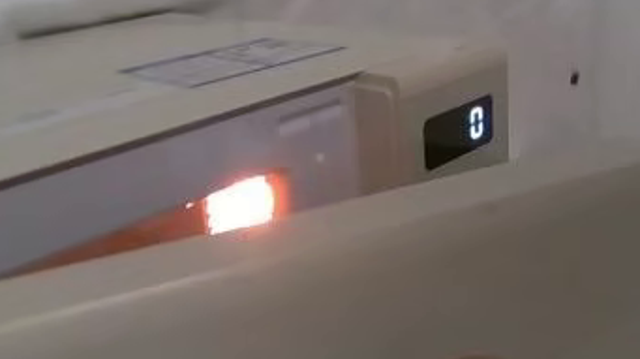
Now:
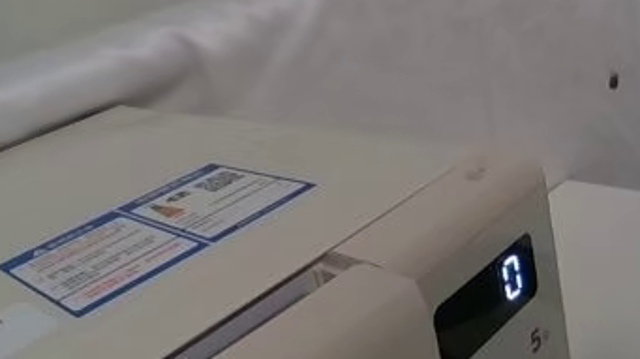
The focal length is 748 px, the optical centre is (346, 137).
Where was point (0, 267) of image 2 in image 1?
[119, 72]
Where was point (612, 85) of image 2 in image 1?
[573, 81]
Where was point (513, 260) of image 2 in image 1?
[478, 111]
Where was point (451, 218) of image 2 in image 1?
[441, 66]
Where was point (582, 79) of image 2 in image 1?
[547, 72]
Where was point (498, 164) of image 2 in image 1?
[476, 46]
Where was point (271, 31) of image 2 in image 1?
out of view
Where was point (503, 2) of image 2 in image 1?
out of view
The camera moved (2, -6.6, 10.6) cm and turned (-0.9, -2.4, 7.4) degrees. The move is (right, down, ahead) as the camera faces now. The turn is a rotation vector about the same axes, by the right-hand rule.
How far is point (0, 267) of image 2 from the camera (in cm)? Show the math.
In image 1: (119, 72)
Lens distortion: small
With the camera's turn undone = (119, 72) rotated by (0.9, 2.4, -7.4) degrees = (145, 88)
Shift in y = 88 − 267 = -179 px
Pixels from centre = 88 − 137 = -49 px
Depth = (focal length × move down − pixels from centre × move ahead) ÷ shift = (748 × (-6.6) − (-49) × 10.6) ÷ (-179) = (-4936.8 − (-519.4)) ÷ (-179) = -4417.4 ÷ (-179) = 24.7 cm
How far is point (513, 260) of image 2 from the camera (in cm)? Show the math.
In image 1: (478, 111)
Lens distortion: small
With the camera's turn undone = (478, 111) rotated by (0.9, 2.4, -7.4) degrees = (505, 80)
Shift in y = 80 − 260 = -180 px
Pixels from centre = 80 − 137 = -57 px
Depth = (focal length × move down − pixels from centre × move ahead) ÷ shift = (748 × (-6.6) − (-57) × 10.6) ÷ (-180) = (-4936.8 − (-604.2)) ÷ (-180) = -4332.6 ÷ (-180) = 24.1 cm
